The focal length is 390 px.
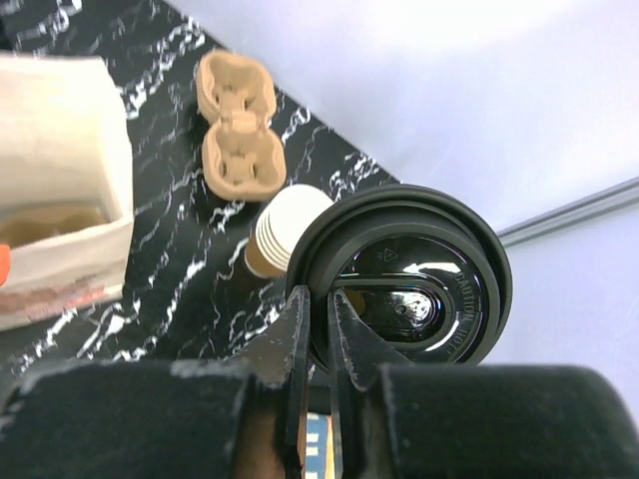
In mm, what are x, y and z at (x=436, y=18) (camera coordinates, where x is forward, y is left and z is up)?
(477, -140, 278)

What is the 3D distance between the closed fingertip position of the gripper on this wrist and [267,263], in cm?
33.0

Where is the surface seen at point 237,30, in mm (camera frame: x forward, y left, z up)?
(602, 134, 331)

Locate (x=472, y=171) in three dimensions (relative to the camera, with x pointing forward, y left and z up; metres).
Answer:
(0.645, -0.247, 0.120)

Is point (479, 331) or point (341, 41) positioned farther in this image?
point (341, 41)

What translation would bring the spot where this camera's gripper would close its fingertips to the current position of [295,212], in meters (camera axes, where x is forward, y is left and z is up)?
(0.280, 0.029, 0.054)

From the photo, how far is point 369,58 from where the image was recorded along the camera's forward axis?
1.822ft

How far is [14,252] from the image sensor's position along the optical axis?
0.674 ft

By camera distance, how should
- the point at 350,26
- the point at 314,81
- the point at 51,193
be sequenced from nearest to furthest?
the point at 51,193 < the point at 350,26 < the point at 314,81

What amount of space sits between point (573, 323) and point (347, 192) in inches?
14.92

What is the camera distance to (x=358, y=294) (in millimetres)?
142

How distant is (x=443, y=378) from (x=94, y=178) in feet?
1.418

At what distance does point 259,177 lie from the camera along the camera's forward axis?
0.551 m

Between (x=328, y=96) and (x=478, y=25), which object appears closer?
(x=478, y=25)

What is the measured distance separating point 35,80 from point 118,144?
68 mm

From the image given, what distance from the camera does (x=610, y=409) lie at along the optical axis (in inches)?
1.24

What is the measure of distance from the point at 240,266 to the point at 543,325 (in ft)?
1.423

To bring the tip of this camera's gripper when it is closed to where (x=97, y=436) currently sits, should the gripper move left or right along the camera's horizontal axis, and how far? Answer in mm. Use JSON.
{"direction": "left", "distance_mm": 16}

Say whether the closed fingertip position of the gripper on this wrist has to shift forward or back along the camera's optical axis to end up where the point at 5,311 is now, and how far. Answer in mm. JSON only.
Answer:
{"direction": "forward", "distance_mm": 168}

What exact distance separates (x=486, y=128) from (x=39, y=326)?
0.620 metres

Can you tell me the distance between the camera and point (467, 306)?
0.139m

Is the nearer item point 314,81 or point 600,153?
point 600,153

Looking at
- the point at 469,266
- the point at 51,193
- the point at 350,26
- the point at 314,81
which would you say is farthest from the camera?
the point at 314,81

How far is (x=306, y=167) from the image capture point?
0.638 meters

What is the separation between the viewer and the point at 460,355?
0.146 metres

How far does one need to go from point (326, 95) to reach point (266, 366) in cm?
62.1

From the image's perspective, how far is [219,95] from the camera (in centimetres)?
56.4
